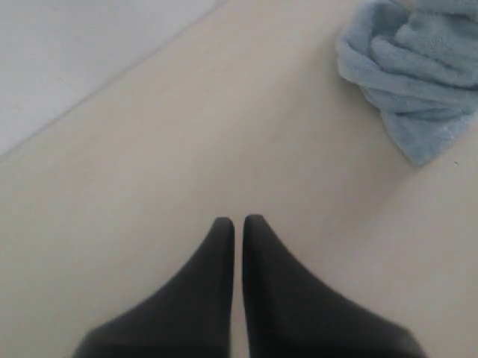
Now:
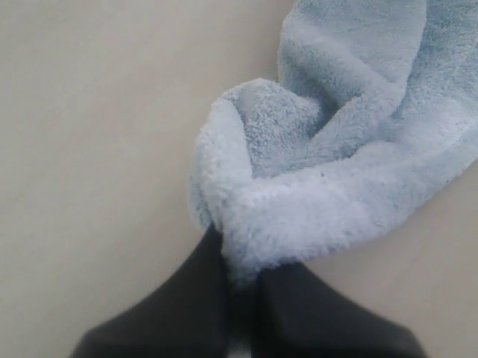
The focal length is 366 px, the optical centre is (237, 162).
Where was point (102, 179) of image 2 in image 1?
hidden
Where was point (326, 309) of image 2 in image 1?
on the gripper
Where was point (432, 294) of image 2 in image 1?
out of view
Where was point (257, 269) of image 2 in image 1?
on the gripper
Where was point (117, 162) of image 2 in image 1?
hidden
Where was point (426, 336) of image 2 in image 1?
out of view
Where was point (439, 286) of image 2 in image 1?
out of view
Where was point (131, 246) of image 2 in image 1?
hidden
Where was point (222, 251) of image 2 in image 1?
on the gripper
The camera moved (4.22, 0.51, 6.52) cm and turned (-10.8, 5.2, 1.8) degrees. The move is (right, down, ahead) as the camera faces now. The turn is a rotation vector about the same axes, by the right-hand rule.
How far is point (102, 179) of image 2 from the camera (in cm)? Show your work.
In image 1: hidden, so can't triangulate
Depth ≈ 29.4 cm
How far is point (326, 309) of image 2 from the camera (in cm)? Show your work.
In image 1: it moves with the camera, so can't triangulate
Depth ≈ 6.4 cm
